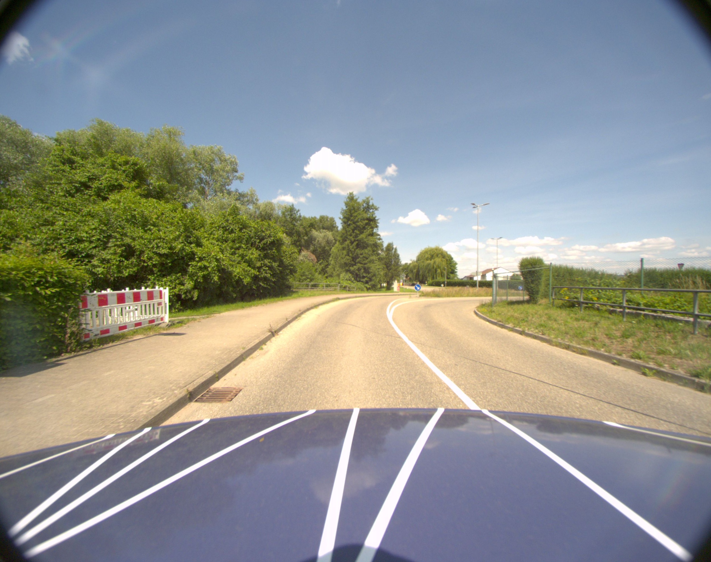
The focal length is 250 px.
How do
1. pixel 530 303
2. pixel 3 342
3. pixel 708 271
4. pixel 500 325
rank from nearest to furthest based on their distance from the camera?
pixel 3 342 → pixel 500 325 → pixel 530 303 → pixel 708 271

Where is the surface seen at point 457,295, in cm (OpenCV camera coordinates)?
(985, 115, 2442)

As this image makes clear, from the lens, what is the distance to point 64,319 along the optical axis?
14.8ft

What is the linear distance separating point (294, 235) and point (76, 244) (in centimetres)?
4177

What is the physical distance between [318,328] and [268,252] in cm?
969

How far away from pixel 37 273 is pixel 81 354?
1602 mm

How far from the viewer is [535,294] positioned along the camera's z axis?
12846 millimetres

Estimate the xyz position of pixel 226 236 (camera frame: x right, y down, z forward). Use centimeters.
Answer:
(-764, -277, 1465)

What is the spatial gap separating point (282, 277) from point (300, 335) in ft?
46.5

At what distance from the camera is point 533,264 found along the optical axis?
12.9 metres

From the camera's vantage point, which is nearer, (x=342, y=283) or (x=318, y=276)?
(x=342, y=283)

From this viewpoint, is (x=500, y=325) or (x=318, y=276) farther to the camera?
(x=318, y=276)

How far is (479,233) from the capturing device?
92.1 feet

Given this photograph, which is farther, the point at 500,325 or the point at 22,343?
the point at 500,325

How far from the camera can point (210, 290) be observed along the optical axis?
42.1 ft

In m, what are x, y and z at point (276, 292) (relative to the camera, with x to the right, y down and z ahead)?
(-6.58, 0.69, 20.34)

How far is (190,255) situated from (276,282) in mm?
9418

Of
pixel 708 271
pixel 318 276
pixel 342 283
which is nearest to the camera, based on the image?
pixel 708 271

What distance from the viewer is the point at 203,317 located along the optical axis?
9.79 m

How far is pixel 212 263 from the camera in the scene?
11.9m

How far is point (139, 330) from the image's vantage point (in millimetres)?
6280

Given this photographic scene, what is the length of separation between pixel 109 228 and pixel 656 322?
18.0 m

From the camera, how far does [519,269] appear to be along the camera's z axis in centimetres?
1331
